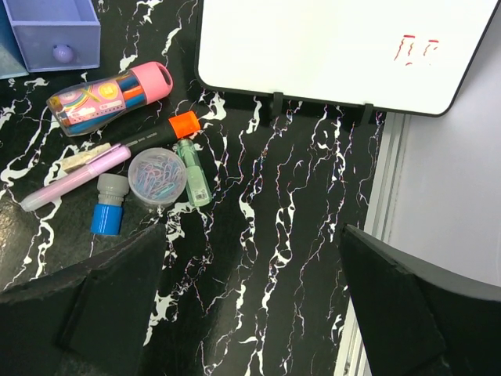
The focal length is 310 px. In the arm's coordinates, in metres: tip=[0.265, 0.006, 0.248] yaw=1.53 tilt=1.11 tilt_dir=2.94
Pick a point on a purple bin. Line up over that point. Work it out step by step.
Purple bin: at (56, 31)
Going straight down, the gripper lands at: (190, 248)
Error right in the image ≈ -0.147 m
Error up in the image ≈ 0.204 m
Image right, in the arm's axes = (cos(yaw), sin(yaw)) = (cos(1.53), sin(1.53)) = (0.041, 0.999)
Image up, in the arm's axes = (-sin(yaw), cos(yaw)) = (-0.999, 0.041)
Move = error right · image right + error up · image up = -0.147 · (0.041, 0.999) + 0.204 · (-0.999, 0.041) = (-0.210, -0.138) m
Target = tip + move = (0.265, 0.006) + (-0.210, -0.138) = (0.055, -0.132) m
Distance to move = √((-0.210)² + (-0.138)²) = 0.251 m
Already lined up (within 0.02 m)? 0.251 ≥ 0.02, so no
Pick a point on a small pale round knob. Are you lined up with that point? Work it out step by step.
Small pale round knob: at (63, 54)
Going straight down, the gripper lands at: (190, 248)
Error right in the image ≈ -0.146 m
Error up in the image ≈ 0.196 m
Image right, in the arm's axes = (cos(yaw), sin(yaw)) = (cos(1.53), sin(1.53)) = (0.041, 0.999)
Image up, in the arm's axes = (-sin(yaw), cos(yaw)) = (-0.999, 0.041)
Move = error right · image right + error up · image up = -0.146 · (0.041, 0.999) + 0.196 · (-0.999, 0.041) = (-0.202, -0.138) m
Target = tip + move = (0.265, 0.006) + (-0.202, -0.138) = (0.063, -0.132) m
Distance to move = √((-0.202)² + (-0.138)²) = 0.245 m
Lined up (within 0.02 m)? 0.245 ≥ 0.02, so no
